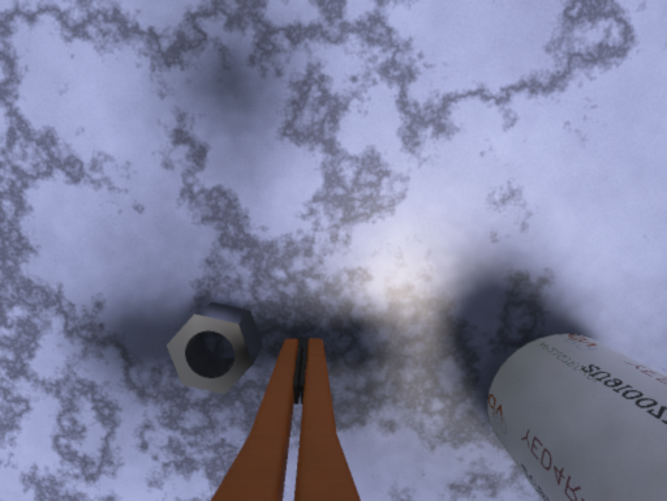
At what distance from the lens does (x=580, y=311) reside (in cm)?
13.4

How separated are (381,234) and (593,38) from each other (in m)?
0.12

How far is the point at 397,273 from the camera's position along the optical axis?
5.23 inches

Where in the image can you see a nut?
(203, 360)

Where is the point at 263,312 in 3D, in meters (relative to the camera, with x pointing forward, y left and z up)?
(0.136, 0.033, -0.029)

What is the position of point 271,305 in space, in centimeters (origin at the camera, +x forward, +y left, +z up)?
(13.6, 2.9, -2.6)

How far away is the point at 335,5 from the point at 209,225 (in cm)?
10.7

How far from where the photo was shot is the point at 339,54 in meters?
0.12

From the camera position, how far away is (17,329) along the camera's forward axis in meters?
0.14

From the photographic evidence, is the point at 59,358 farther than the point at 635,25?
Yes

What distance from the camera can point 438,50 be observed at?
0.12 meters

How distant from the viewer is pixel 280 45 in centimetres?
12.1

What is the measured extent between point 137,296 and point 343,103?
12.9 centimetres

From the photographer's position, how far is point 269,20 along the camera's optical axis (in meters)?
0.12

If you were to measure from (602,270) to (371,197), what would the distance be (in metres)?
0.11

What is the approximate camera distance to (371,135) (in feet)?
0.41
